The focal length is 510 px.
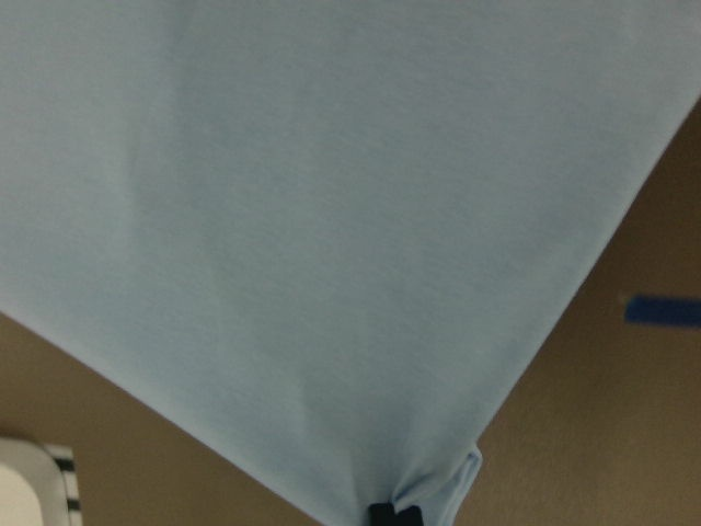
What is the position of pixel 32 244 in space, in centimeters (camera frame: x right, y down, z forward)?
(-11.9, -0.6, 18.8)

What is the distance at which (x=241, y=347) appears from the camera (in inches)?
7.15

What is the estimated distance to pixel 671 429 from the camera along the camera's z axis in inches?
6.94

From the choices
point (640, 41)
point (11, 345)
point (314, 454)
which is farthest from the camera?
point (11, 345)

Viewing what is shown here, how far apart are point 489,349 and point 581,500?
0.072 metres

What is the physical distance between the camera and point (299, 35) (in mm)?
161

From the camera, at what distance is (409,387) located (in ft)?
0.559

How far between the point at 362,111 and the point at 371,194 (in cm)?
2.7

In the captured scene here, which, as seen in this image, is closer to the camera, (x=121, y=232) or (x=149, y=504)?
(x=121, y=232)

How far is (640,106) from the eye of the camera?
15.6cm

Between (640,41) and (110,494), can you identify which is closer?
(640,41)

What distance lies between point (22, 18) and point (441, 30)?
5.43 inches

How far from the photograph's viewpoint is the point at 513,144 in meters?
0.162

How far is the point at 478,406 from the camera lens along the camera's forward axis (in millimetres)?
169

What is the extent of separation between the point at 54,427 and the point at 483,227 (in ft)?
0.604

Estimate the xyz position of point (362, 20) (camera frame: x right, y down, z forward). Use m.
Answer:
(0.003, -0.075, 0.158)

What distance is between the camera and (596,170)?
160 mm

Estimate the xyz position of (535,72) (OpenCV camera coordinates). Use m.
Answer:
(0.057, -0.058, 0.157)

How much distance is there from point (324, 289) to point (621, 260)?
98 millimetres

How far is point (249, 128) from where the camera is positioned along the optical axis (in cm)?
17.2

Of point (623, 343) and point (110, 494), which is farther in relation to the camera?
point (110, 494)

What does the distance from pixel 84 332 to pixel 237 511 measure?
3.62 inches

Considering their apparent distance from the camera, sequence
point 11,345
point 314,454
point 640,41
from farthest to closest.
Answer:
point 11,345 > point 314,454 > point 640,41
